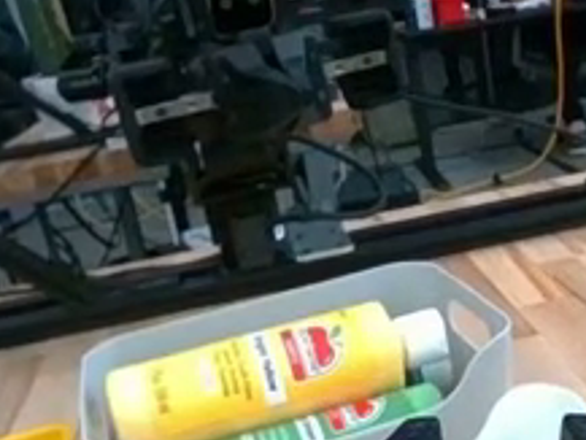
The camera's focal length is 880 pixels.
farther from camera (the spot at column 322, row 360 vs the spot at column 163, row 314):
the spot at column 163, row 314
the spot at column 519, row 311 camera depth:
24 inches
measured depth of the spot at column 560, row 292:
24 inches
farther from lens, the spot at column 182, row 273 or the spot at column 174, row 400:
the spot at column 182, row 273
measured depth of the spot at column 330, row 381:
16 inches
